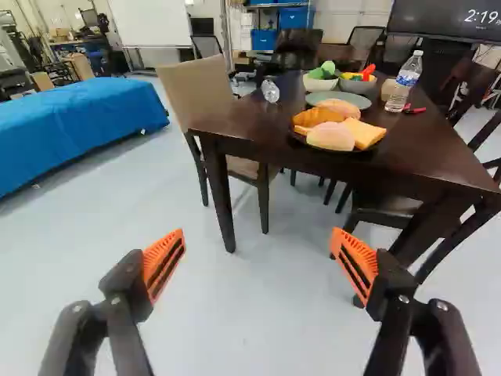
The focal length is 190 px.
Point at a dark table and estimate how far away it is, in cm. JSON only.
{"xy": [438, 160], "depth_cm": 42.8}
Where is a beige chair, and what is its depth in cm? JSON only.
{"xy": [196, 89], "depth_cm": 83.2}
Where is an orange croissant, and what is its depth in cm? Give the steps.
Pixel: (312, 117)
Endpoints: (293, 125), (336, 111)
Span in the image = sqrt((336 - 293)**2 + (125 - 111)**2) = 45 px
True span ~ 12.7 cm
Distance = focal length * true span / span in the image = 190 * 12.7 / 45 = 53.6 cm
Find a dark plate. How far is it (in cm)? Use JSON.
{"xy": [356, 151], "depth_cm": 44.2}
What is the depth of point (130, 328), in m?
0.090
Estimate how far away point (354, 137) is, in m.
0.457
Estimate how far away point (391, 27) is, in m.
2.564
